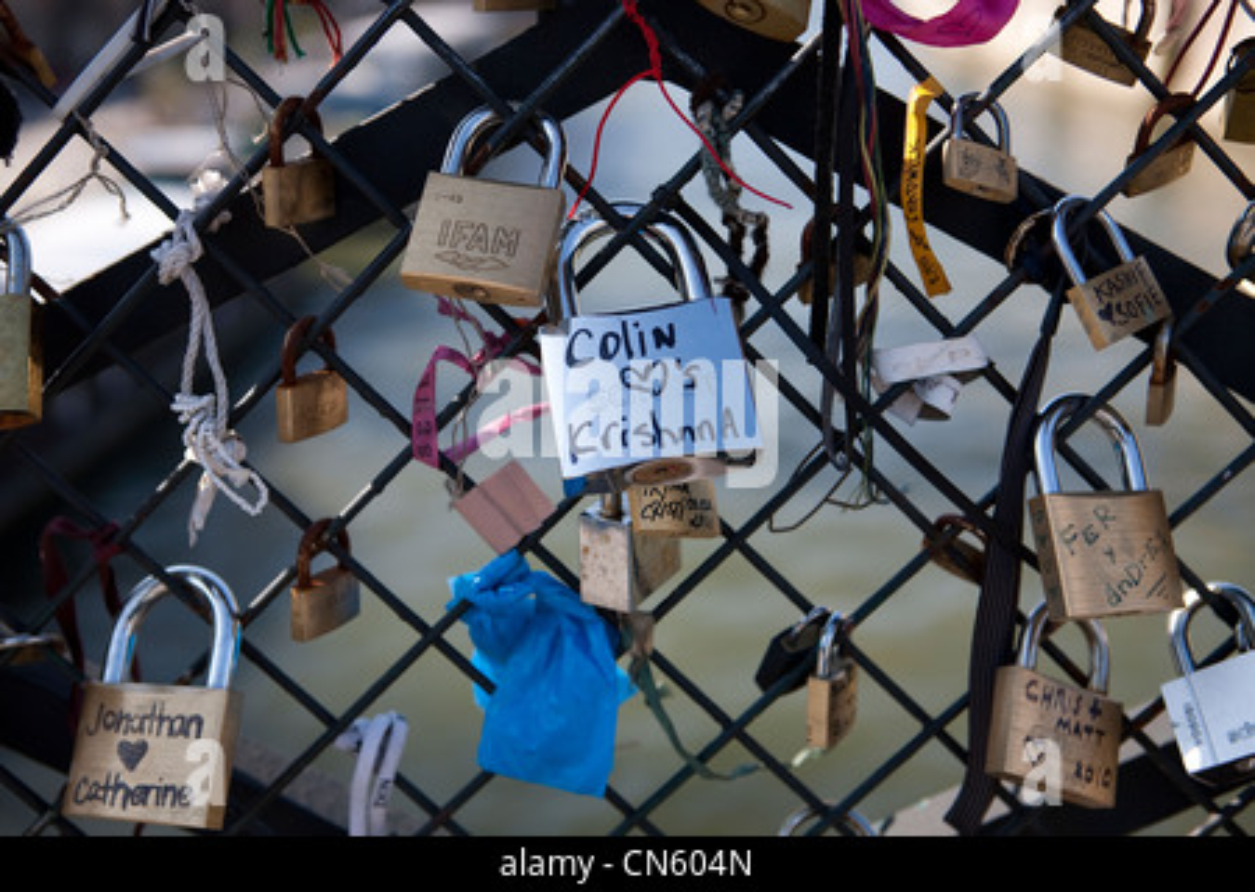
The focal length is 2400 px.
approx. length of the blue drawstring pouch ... 8.0 centimeters
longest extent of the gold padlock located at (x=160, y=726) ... 7.7 centimeters
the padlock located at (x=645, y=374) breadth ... 5.5 centimeters
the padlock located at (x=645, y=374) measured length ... 7.7 centimeters
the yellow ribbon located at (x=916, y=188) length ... 6.3 centimeters
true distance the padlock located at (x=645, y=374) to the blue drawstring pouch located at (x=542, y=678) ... 14.7 centimeters
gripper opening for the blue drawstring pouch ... 4.6 centimeters
